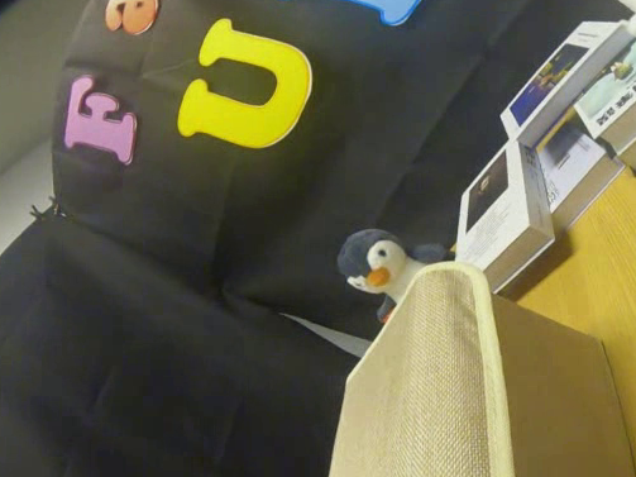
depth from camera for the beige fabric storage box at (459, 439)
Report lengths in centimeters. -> That's 15.1 cm.
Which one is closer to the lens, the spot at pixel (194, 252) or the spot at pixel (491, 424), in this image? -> It's the spot at pixel (491, 424).
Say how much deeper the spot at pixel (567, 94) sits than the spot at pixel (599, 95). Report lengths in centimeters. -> 5.5 cm.
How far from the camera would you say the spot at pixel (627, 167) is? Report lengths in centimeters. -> 35.9 cm or so.
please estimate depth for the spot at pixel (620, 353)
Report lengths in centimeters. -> Its depth is about 25.3 cm.
